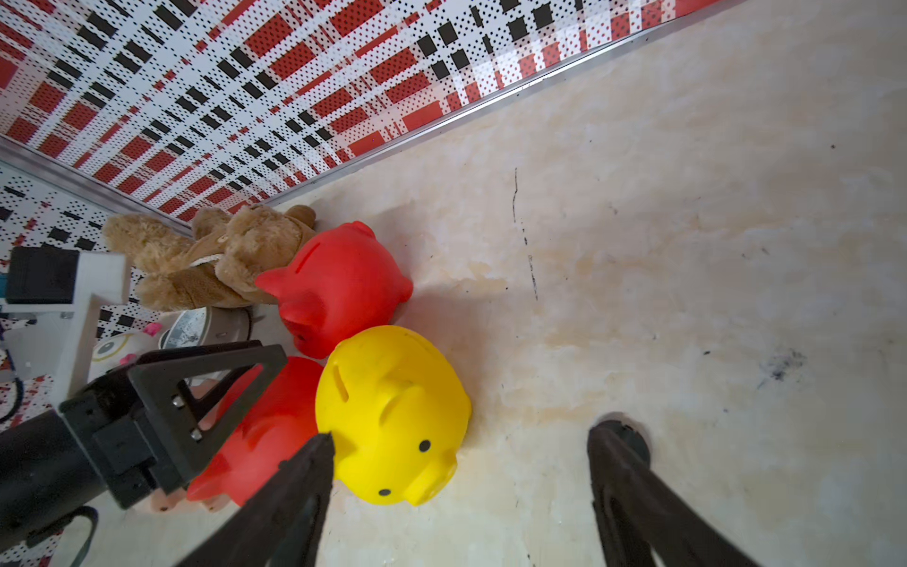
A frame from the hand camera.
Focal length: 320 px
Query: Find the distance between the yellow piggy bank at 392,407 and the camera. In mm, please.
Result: About 180 mm
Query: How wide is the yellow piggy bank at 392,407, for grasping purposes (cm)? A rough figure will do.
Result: About 10 cm
